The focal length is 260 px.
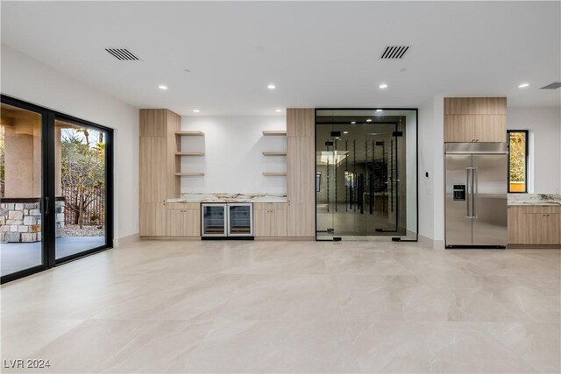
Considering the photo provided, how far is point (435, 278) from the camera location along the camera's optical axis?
3711 mm

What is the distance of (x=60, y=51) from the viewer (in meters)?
3.57

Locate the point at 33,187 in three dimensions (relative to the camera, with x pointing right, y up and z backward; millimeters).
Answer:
(-3888, -14, -4148)

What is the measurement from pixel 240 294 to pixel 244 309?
1.29 ft

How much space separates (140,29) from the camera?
120 inches

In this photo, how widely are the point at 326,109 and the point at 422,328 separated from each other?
4968 mm

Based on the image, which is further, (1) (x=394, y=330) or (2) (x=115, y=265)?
(2) (x=115, y=265)

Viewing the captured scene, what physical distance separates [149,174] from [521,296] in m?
6.97

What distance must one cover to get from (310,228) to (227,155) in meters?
2.87

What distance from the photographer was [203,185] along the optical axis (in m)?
6.95

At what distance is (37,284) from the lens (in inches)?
137

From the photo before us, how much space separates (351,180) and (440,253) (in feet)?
7.85

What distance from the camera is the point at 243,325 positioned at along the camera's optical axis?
244cm

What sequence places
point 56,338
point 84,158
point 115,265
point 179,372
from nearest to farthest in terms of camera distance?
1. point 179,372
2. point 56,338
3. point 115,265
4. point 84,158

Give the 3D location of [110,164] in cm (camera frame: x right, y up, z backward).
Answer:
(-360, 48, -559)

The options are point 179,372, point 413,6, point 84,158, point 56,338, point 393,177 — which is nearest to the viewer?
point 179,372

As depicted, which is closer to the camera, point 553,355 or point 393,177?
point 553,355

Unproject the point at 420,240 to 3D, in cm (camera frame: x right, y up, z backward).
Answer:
(322, -123, -606)

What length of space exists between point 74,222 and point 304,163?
16.7ft

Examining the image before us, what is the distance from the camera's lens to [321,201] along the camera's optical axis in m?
6.29

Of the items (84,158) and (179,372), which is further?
(84,158)

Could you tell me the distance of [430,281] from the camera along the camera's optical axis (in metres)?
3.57

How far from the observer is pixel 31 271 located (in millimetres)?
3865
